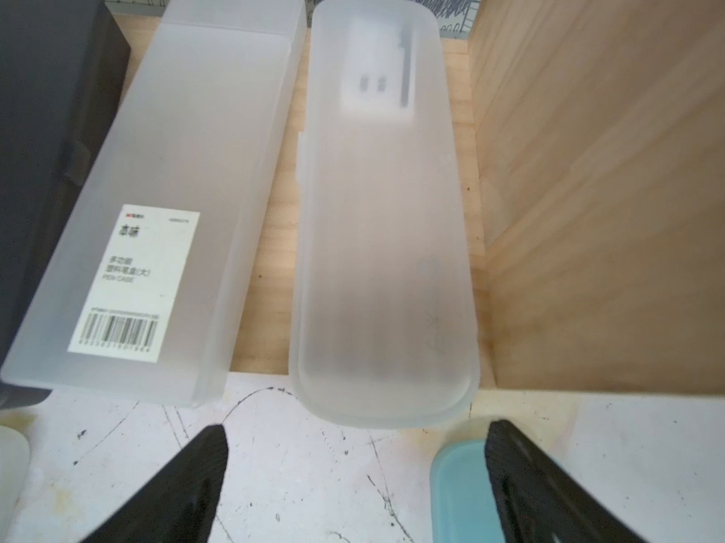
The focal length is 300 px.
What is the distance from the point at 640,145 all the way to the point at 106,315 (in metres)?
0.17

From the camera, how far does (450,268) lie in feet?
0.42

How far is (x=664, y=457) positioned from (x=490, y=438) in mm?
186

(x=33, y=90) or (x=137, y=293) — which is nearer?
(x=137, y=293)

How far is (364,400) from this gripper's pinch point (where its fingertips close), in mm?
17

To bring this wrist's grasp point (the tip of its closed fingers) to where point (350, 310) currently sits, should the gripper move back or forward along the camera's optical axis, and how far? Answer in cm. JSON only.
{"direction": "forward", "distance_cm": 2.4}

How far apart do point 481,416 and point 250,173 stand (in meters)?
0.18

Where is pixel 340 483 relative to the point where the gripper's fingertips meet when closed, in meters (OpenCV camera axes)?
(-0.011, 0.065, 0.081)

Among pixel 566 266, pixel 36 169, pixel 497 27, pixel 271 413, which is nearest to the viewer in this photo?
pixel 566 266

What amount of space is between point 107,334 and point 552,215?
16.2 cm

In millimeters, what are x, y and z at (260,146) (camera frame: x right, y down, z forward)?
(-46, -53, 137)

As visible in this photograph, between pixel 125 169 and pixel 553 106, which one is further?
pixel 125 169

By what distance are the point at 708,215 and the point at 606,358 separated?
3.9cm

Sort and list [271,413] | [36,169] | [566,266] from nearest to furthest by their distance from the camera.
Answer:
[566,266], [36,169], [271,413]

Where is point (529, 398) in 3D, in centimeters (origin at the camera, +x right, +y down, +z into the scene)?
(10.6, 7.5, 19.7)

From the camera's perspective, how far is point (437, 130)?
15.2cm

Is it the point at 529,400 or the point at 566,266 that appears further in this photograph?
the point at 529,400

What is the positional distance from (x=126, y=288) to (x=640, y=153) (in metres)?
0.16

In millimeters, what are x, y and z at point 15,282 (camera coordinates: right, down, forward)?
(-132, 4, 112)

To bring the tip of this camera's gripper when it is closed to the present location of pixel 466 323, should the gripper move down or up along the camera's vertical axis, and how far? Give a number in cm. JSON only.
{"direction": "up", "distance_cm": 3.0}

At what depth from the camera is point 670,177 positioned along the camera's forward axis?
68 mm

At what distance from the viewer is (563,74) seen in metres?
0.10

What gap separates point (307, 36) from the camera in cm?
17.4

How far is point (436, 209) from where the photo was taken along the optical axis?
0.14 metres

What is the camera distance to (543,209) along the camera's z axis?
11.3cm

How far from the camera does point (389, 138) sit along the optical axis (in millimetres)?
148

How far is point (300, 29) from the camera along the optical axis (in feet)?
0.54
